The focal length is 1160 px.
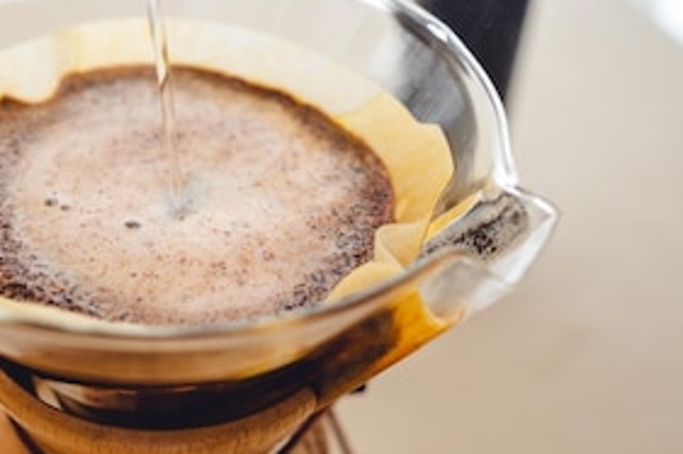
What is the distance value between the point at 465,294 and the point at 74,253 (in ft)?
0.42

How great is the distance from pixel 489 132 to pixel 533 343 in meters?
0.33

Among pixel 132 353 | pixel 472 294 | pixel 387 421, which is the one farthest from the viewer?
pixel 387 421

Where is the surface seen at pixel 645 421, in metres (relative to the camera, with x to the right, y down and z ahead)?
(0.16, 0.11, 0.66)

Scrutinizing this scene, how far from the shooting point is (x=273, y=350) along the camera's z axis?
320 millimetres

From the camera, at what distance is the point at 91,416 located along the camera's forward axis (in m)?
0.36

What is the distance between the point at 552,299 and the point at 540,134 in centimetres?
17

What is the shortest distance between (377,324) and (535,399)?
1.04 ft

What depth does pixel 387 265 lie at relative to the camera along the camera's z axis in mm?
355

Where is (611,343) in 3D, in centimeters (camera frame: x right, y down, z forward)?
(16, 7, 70)

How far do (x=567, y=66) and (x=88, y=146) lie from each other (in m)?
0.57

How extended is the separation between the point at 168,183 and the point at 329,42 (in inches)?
3.7

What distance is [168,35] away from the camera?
465 millimetres

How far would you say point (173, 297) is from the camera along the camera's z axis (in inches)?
14.5

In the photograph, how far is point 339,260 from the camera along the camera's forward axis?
0.39 metres

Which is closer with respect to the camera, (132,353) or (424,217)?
(132,353)

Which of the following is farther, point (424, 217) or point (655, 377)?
point (655, 377)

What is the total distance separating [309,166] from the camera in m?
0.43

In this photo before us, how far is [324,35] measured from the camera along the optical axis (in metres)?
0.46

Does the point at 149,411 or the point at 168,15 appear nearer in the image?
the point at 149,411

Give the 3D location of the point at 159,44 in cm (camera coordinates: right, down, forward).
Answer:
(-7, -7, 42)

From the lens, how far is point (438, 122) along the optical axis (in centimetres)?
41

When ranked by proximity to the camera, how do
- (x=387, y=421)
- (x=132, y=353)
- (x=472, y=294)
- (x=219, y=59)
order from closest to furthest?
(x=132, y=353) → (x=472, y=294) → (x=219, y=59) → (x=387, y=421)
